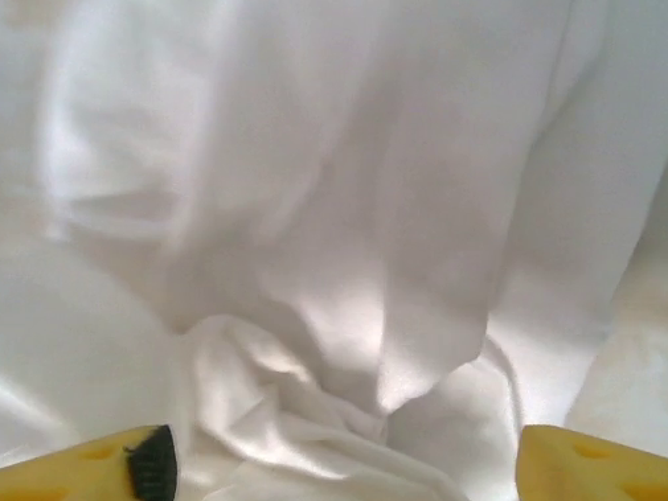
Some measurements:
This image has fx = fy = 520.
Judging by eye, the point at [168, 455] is 9.2 cm from the camera.
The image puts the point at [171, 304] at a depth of 13.7 cm.
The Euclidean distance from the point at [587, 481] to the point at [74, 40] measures 17.9 cm.
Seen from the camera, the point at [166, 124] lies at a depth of 15.0 cm.
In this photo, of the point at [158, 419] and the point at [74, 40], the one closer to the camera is the point at [158, 419].
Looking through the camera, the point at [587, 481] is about 6.9 cm away.
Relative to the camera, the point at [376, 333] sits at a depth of 12.9 cm.
